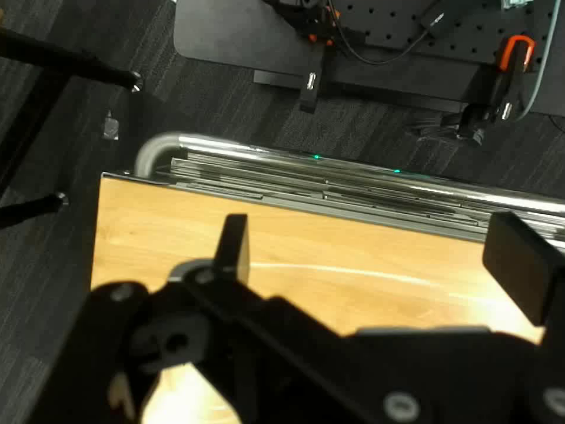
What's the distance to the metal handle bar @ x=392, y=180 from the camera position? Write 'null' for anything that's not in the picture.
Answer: Roughly 49.3 cm from the viewpoint.
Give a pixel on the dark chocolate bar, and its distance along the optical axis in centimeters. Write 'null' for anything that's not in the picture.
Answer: null
